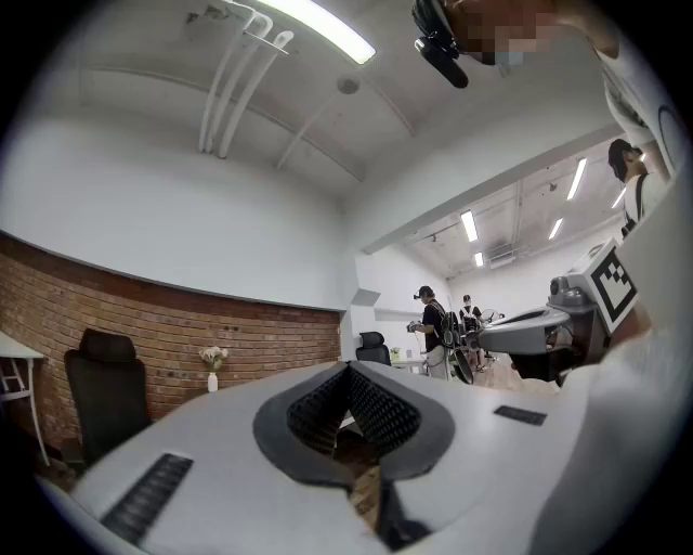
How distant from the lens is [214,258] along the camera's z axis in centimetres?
103.1

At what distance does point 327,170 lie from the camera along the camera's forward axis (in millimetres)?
2015

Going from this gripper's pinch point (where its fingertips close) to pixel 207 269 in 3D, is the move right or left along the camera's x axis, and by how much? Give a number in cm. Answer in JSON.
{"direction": "left", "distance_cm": 101.2}

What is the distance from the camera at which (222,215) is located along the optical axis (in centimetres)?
115.2

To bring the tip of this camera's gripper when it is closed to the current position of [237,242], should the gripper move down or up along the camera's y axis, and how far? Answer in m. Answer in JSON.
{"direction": "up", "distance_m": 0.345}

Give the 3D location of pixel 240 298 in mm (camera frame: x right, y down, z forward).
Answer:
(-820, 166, 1137)

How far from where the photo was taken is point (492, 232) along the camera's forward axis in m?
3.341

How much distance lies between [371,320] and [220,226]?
1845mm

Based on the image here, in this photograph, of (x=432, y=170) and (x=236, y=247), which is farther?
(x=432, y=170)

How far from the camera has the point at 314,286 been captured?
5.310 ft

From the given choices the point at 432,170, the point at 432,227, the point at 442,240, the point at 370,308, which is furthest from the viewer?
the point at 442,240

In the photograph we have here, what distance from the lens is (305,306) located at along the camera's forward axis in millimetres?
1478

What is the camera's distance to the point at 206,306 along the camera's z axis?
99.8 centimetres

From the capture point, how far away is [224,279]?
41.15 inches

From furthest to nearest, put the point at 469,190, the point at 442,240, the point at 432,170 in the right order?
1. the point at 442,240
2. the point at 432,170
3. the point at 469,190

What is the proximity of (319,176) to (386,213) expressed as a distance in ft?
3.650

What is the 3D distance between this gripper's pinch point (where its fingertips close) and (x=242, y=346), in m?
1.366

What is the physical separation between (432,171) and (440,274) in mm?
4824

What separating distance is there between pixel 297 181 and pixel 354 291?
5.324ft

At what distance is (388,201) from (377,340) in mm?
1604

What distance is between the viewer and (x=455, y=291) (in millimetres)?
5413

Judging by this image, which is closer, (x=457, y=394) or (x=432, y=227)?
(x=457, y=394)

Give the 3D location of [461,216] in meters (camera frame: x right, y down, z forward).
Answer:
(2.053, -1.089, 2.459)

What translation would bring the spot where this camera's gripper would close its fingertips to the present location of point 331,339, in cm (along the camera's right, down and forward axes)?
(-16.7, 62.7, 159.4)

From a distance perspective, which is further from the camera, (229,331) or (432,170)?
(432,170)

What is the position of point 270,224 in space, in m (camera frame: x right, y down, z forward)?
(-0.748, -0.514, 1.477)

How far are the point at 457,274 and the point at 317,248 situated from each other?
5.772m
